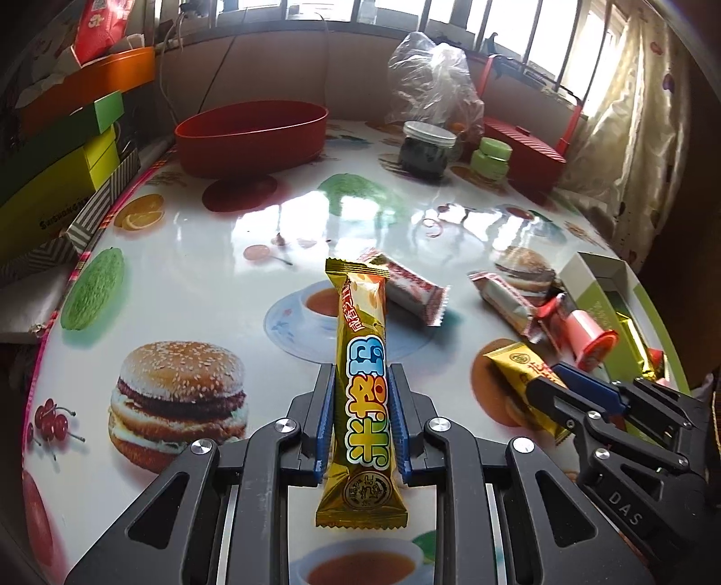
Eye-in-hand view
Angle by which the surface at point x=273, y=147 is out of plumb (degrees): 2
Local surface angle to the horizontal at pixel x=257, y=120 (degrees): 76
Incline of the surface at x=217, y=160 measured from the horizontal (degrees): 89
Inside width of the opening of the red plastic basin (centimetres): 20
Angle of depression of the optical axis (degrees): 49
